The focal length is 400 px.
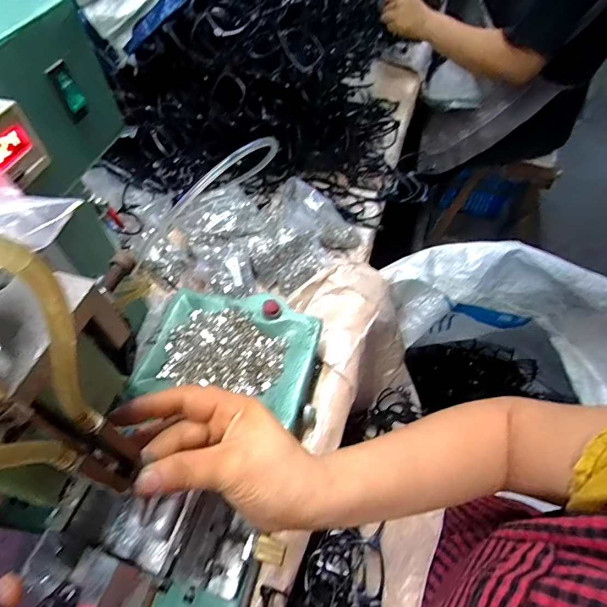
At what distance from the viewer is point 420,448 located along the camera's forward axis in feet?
1.021

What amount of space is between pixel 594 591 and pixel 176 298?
1.493 ft

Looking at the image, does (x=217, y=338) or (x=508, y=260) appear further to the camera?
(x=508, y=260)

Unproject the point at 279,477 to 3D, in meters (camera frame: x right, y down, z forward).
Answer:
(-0.015, 0.105, 0.240)

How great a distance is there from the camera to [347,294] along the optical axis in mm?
575

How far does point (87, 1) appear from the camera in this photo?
0.528 meters

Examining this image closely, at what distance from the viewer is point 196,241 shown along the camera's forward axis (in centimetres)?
59.5

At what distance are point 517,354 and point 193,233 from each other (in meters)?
1.176

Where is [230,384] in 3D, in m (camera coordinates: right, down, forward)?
(-0.081, 0.090, 0.436)

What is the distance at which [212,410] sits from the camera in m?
0.264

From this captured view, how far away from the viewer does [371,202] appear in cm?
76.4

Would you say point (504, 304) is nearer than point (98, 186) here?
No

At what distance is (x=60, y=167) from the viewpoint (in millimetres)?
233

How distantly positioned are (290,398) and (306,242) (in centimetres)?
27.1

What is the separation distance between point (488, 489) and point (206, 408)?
0.239 m

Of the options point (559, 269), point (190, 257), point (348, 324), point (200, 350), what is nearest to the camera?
point (200, 350)

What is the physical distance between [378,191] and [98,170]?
508 millimetres

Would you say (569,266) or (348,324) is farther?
(569,266)

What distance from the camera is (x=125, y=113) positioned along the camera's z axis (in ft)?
2.229

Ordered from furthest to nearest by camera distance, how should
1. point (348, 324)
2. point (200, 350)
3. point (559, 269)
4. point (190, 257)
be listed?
point (559, 269) > point (190, 257) > point (348, 324) > point (200, 350)

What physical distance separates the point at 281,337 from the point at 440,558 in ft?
0.953

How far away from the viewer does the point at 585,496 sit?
26.1 cm

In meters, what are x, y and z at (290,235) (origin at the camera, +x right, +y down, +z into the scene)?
(-0.020, -0.102, 0.600)
